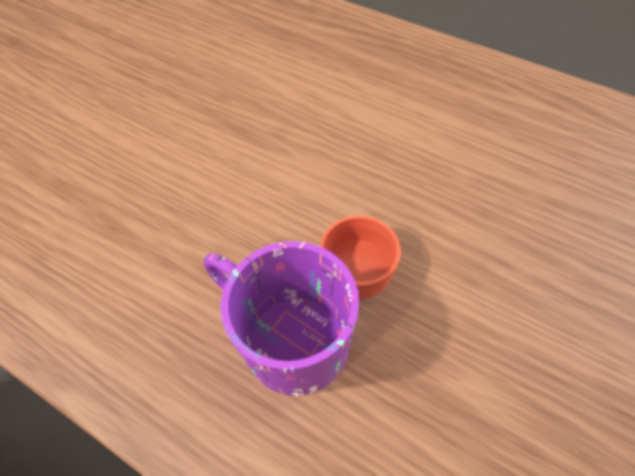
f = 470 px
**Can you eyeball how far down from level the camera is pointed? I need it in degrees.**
Roughly 58°.

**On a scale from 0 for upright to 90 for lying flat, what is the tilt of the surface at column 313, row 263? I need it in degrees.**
Roughly 2°.

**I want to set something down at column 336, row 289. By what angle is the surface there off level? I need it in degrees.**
Roughly 88°.

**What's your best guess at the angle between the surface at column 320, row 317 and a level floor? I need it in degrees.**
Roughly 0°.

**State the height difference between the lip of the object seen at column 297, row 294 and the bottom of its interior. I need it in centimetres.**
Roughly 8 centimetres.

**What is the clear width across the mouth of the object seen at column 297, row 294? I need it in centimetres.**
Roughly 8 centimetres.

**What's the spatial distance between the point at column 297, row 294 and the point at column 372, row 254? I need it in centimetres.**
Roughly 8 centimetres.

